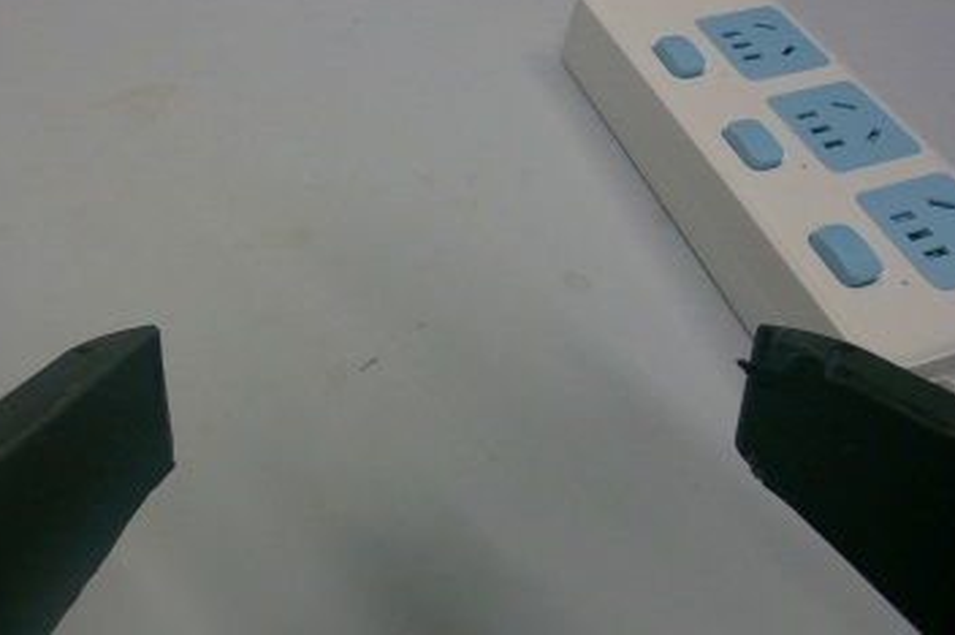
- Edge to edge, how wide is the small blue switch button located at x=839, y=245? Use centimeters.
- About 1.8cm.
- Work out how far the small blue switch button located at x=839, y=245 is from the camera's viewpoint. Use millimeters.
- About 155mm.
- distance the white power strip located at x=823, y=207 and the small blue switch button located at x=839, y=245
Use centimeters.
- About 1.6cm.
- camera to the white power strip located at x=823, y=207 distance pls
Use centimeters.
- About 16.4cm.
